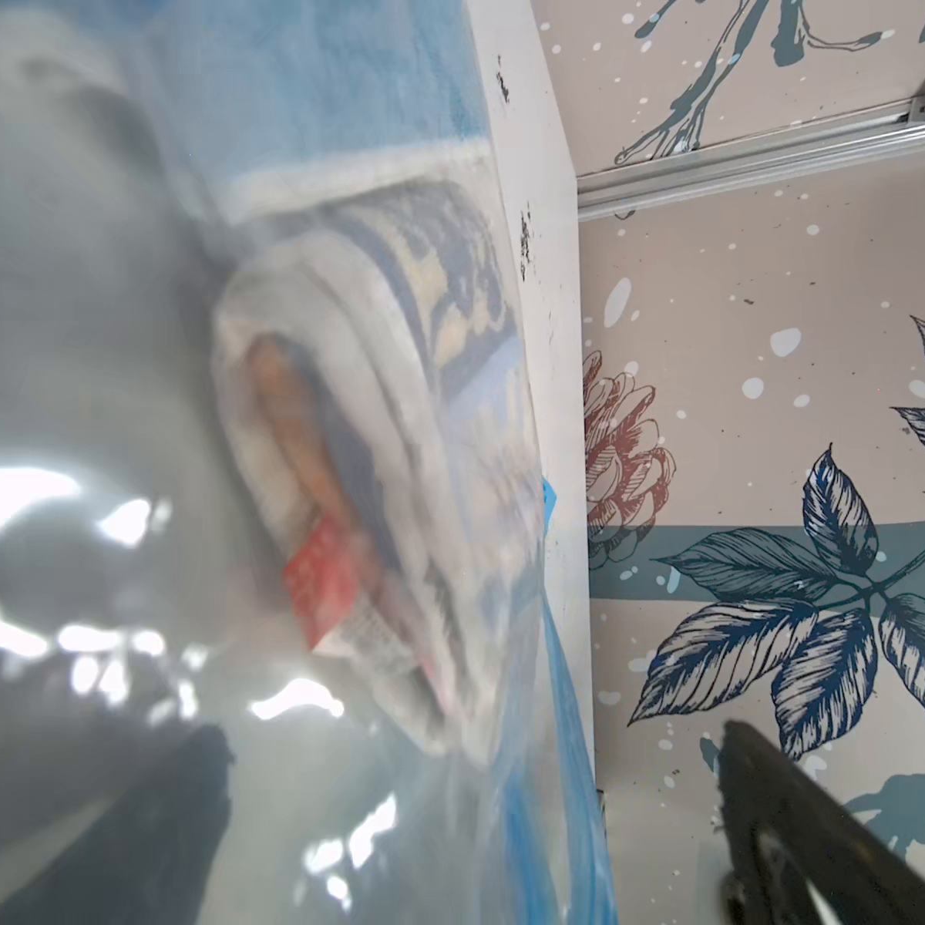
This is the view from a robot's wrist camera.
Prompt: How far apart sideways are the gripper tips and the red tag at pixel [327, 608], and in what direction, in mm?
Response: left 37 mm

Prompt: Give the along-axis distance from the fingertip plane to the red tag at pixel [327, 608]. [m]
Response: 0.04 m

